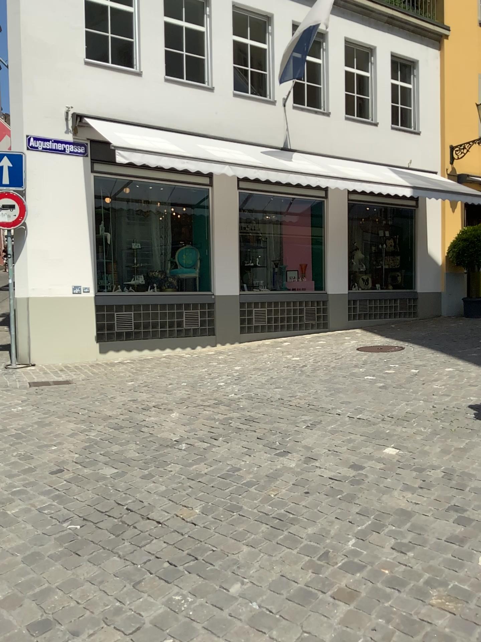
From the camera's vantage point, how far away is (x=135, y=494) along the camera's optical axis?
10.5 ft

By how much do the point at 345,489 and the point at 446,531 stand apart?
66cm

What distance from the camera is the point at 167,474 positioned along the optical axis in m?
3.52

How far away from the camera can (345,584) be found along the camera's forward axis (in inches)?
88.8

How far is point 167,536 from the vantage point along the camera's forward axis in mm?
2670

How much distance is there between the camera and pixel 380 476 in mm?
3400

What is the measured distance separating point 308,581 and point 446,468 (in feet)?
5.41

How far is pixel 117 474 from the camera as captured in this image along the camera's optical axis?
139 inches

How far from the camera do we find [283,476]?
3.42m

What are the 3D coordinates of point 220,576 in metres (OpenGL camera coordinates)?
(-0.09, -1.12, -2.33)

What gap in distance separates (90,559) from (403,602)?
1392 mm

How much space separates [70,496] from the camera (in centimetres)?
318

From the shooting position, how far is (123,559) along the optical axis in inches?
97.2

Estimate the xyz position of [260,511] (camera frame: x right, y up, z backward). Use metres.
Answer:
(0.10, -1.06, -2.94)

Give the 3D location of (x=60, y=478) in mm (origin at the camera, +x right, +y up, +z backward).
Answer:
(-1176, -1035, -3455)
